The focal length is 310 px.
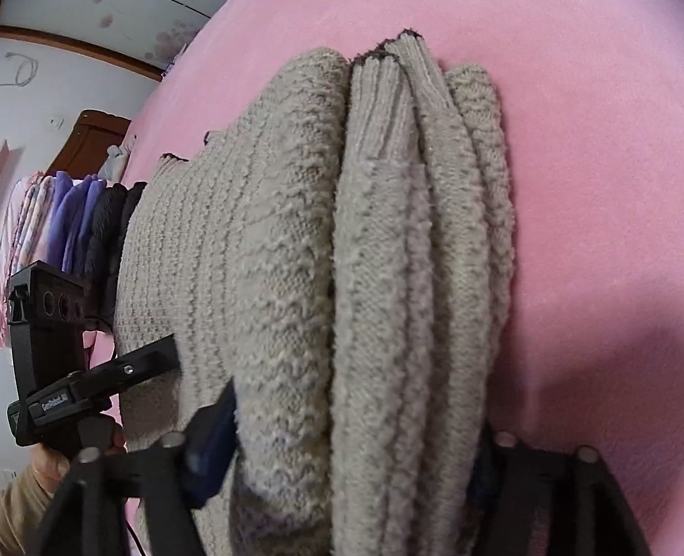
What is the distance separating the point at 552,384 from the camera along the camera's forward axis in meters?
0.071

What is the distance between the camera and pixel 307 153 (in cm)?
8.1

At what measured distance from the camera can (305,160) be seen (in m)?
0.081

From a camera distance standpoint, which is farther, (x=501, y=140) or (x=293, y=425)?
(x=501, y=140)

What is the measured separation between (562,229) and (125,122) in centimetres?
206.8

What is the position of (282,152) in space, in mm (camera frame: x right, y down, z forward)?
(-17, -37, 83)

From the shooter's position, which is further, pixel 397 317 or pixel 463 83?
pixel 463 83

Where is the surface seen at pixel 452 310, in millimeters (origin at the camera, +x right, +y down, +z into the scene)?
(28, 8, 74)

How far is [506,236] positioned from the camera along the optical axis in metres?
0.083

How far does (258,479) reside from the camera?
0.064 metres

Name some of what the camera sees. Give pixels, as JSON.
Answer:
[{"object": "sweater", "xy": [261, 276]}]

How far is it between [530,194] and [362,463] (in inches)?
3.61

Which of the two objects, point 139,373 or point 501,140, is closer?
point 501,140

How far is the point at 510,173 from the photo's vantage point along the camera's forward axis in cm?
8.9

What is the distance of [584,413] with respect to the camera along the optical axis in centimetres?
6.2

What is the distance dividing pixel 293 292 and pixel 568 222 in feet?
0.274

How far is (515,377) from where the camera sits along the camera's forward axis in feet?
0.259

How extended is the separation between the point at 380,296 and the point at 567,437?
71mm
